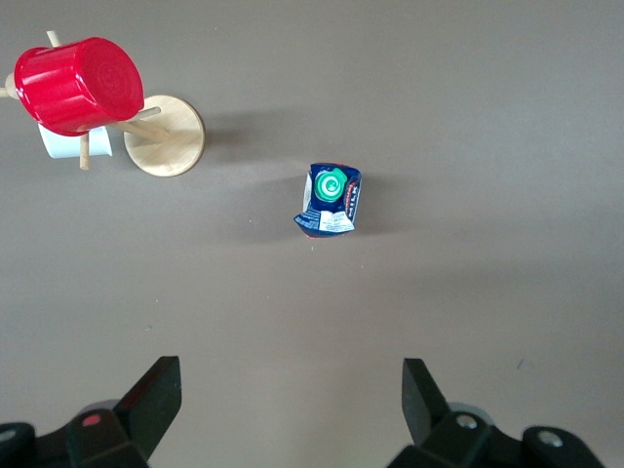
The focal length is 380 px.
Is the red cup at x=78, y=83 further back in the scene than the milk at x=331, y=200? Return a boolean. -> False
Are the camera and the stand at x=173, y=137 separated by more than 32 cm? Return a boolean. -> True
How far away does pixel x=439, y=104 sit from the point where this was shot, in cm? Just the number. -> 57.6
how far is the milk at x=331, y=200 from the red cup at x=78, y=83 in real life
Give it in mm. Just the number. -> 243
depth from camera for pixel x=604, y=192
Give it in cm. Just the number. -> 58.5
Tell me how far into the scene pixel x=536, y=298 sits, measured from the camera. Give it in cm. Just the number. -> 61.0
